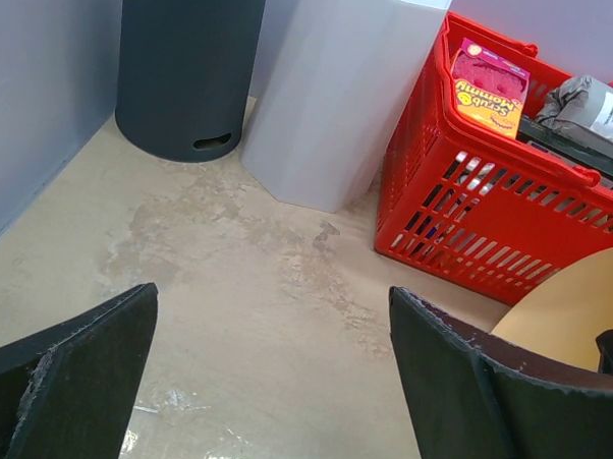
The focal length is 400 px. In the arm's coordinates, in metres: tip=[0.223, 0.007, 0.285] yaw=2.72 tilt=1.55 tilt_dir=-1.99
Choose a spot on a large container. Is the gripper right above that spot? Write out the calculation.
Large container: at (353, 53)
Where the gripper would land: (194, 452)
Gap right in the image ~ 0.091 m
Gap up in the image ~ 0.342 m
Image right, in the arm's axes = (cos(yaw), sin(yaw)) = (cos(2.72), sin(2.72)) = (-0.912, 0.409)
Image up, in the arm's axes = (-sin(yaw), cos(yaw)) = (-0.409, -0.912)
Move = gap right * image right + gap up * image up = 0.091 * (-0.912, 0.409) + 0.342 * (-0.409, -0.912) = (-0.223, -0.275) m
Target = tip + move = (0.223, 0.007) + (-0.223, -0.275) = (0.000, -0.268) m
Distance to move = sqrt((-0.223)**2 + (-0.275)**2) = 0.354 m
Lined up (within 0.02 m)? 0.354 >= 0.02, so no
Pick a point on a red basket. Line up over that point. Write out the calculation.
Red basket: at (483, 211)
Where the gripper would land: (194, 452)
Gap right in the image ~ 0.272 m
Gap up in the image ~ 0.232 m
Image right, in the arm's axes = (cos(yaw), sin(yaw)) = (cos(2.72), sin(2.72)) = (-0.912, 0.409)
Image up, in the arm's axes = (-sin(yaw), cos(yaw)) = (-0.409, -0.912)
Move = gap right * image right + gap up * image up = 0.272 * (-0.912, 0.409) + 0.232 * (-0.409, -0.912) = (-0.343, -0.100) m
Target = tip + move = (0.223, 0.007) + (-0.343, -0.100) = (-0.120, -0.093) m
Distance to move = sqrt((-0.343)**2 + (-0.100)**2) = 0.357 m
Lined up to begin with (within 0.02 m)? 0.357 >= 0.02, so no
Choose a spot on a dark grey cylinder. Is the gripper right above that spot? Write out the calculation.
Dark grey cylinder: at (188, 43)
Where the gripper would land: (194, 452)
Gap right in the image ~ -0.083 m
Gap up in the image ~ 0.371 m
Image right, in the arm's axes = (cos(yaw), sin(yaw)) = (cos(2.72), sin(2.72)) = (-0.912, 0.409)
Image up, in the arm's axes = (-sin(yaw), cos(yaw)) = (-0.409, -0.912)
Move = gap right * image right + gap up * image up = -0.083 * (-0.912, 0.409) + 0.371 * (-0.409, -0.912) = (-0.076, -0.372) m
Target = tip + move = (0.223, 0.007) + (-0.076, -0.372) = (0.147, -0.365) m
Distance to move = sqrt((-0.076)**2 + (-0.372)**2) = 0.380 m
Lined up (within 0.02 m)? 0.380 >= 0.02, so no
